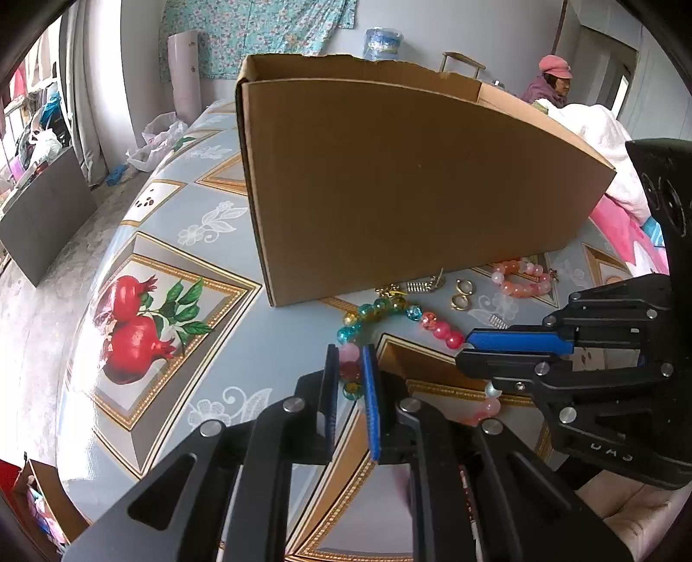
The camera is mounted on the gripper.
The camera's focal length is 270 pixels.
distance camera to pixel (542, 344) = 3.9 inches
pixel (418, 423) camera depth = 2.8 inches
pixel (546, 209) distance from viewpoint = 5.2 inches
